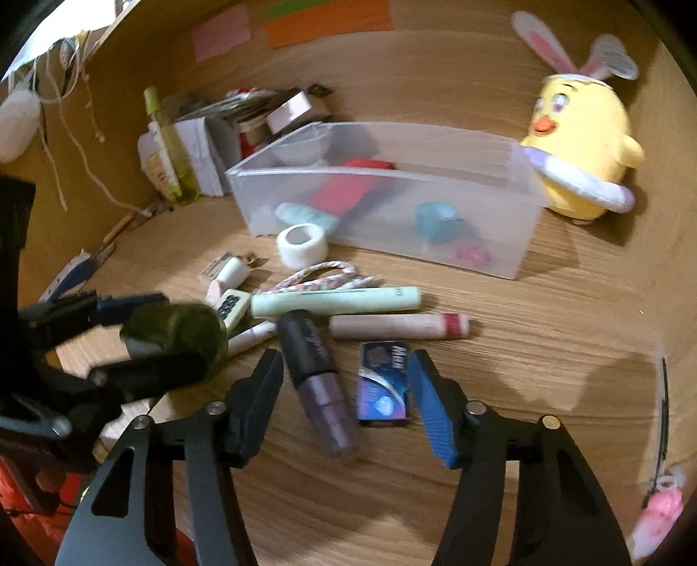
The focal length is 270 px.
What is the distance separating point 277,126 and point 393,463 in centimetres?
41.8

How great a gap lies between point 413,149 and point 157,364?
1.045ft

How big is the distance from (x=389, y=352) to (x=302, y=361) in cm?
5.0

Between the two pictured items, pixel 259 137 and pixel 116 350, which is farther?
pixel 259 137

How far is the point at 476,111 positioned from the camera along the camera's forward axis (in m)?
0.289

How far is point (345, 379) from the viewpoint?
0.150 meters

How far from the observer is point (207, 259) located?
10.09 inches

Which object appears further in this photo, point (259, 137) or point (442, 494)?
point (259, 137)

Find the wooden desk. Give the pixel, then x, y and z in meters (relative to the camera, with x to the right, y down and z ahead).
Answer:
[545, 313], at (0.148, 0.018, 0.156)

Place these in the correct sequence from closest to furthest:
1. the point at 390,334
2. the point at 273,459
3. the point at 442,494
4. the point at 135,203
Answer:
the point at 442,494 → the point at 273,459 → the point at 390,334 → the point at 135,203

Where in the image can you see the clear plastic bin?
[519, 252]

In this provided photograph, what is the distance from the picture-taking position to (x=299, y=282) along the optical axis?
20.8 centimetres

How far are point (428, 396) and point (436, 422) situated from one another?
12 millimetres

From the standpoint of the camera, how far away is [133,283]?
25.4 centimetres

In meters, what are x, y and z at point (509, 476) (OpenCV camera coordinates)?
(0.085, 0.096, 0.092)

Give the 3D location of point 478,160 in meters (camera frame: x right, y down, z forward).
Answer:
(0.156, -0.148, 0.256)

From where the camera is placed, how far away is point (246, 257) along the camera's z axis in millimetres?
233

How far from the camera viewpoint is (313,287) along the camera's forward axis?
0.598 feet

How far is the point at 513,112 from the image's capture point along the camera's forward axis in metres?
0.263
